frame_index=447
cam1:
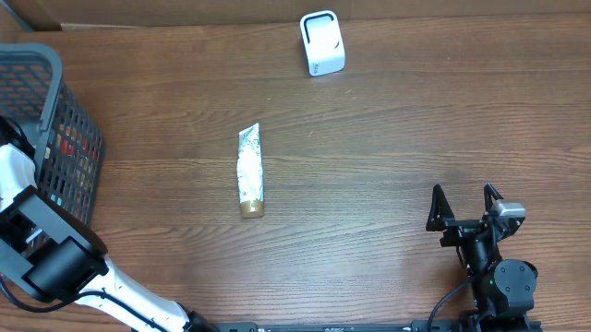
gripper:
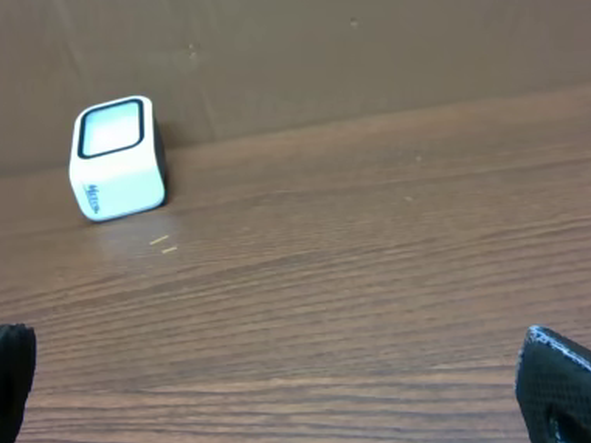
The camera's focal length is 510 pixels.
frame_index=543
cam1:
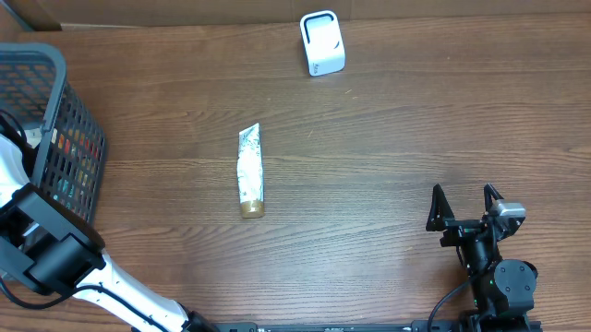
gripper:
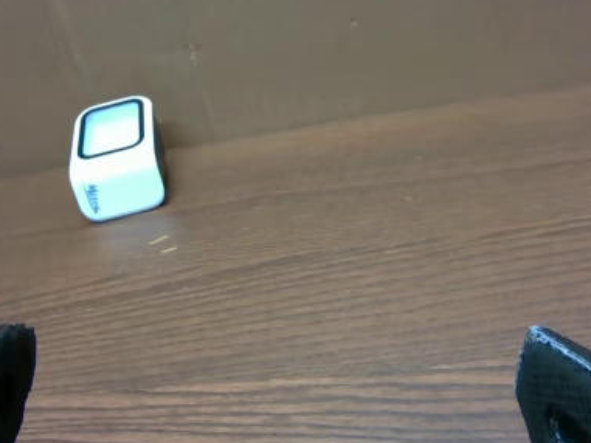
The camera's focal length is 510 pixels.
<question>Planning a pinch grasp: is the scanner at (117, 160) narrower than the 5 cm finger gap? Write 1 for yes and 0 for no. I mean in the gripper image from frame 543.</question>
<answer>0</answer>
